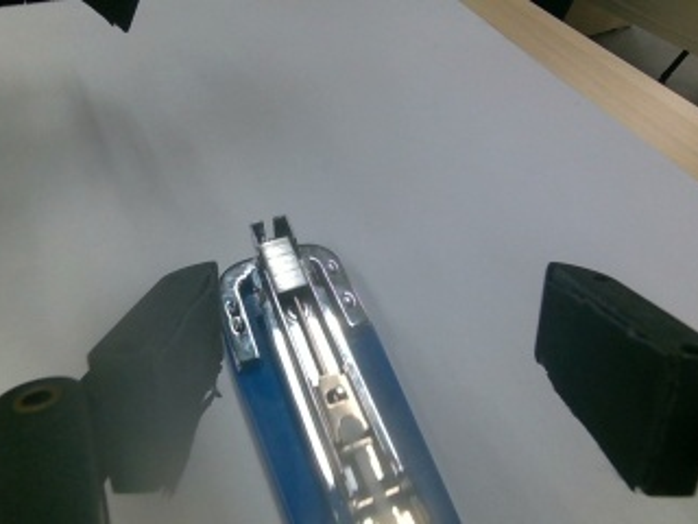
Say how far the surface at x=193, y=287 is from the surface at x=203, y=466.
[1] 18 cm
[2] 10 cm
2
The surface at x=648, y=228 — depth?
[1] 33 cm
[2] 24 cm
2
Going by depth from the camera, is the surface at x=193, y=287 the nearer one relative to the surface at x=118, y=145?
[1] Yes
[2] No
1
Let me know the depth of the surface at x=203, y=466.
[1] 16 cm
[2] 8 cm
1
Figure out whether the surface at x=245, y=326 or the stapler at x=323, y=383 is nearer the camera.
[1] the surface at x=245, y=326
[2] the stapler at x=323, y=383
2
